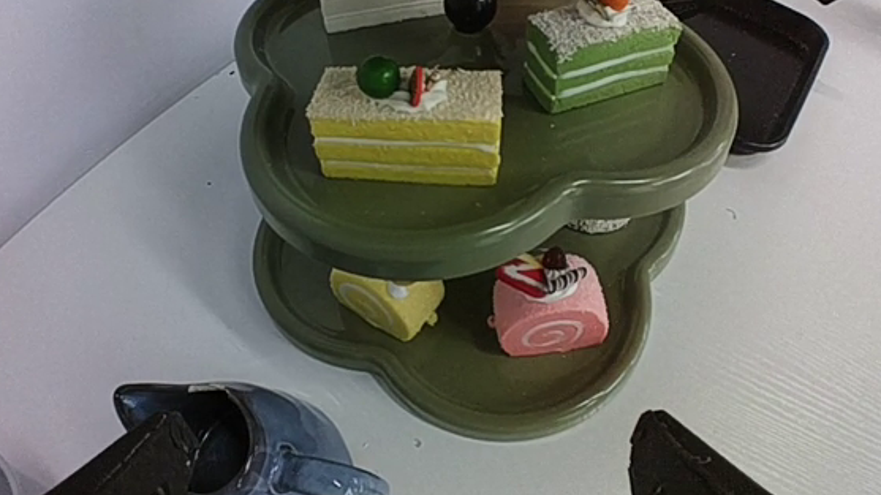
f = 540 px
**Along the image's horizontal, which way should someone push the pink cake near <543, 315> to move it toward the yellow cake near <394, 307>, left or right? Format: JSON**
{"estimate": "left"}

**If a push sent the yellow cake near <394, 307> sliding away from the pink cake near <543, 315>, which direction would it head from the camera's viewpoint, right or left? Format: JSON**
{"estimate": "left"}

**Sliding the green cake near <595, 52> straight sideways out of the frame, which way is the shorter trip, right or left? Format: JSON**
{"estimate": "right"}

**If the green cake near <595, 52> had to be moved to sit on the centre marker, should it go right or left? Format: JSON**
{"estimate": "left"}

